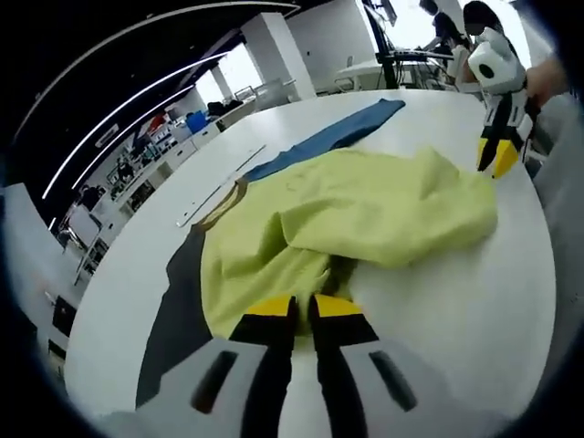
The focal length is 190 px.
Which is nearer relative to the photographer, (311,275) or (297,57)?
(311,275)

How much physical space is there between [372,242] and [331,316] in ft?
0.192

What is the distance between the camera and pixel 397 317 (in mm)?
118

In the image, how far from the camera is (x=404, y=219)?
13.1 cm

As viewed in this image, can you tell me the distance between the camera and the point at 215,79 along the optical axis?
181.13 inches

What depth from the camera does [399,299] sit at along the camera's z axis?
0.127 meters

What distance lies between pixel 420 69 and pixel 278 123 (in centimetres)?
165.1

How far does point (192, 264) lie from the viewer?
0.753ft

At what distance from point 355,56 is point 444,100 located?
444.8cm

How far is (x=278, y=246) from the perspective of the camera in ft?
0.585

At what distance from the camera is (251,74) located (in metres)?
4.075

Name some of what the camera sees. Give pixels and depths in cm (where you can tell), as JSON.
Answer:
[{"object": "blue sleeve", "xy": [333, 139]}, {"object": "yellow garment", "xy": [365, 214], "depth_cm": 14.4}, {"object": "white table", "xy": [456, 301]}]

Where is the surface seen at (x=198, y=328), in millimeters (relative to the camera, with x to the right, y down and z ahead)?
(-111, 124, 159)

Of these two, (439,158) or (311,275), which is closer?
(311,275)

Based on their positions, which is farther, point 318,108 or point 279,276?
point 318,108

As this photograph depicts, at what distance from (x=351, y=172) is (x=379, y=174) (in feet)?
0.131

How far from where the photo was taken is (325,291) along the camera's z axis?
5.73 inches

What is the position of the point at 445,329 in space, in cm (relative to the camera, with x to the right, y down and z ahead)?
(10.7, 8.6, 9.2)
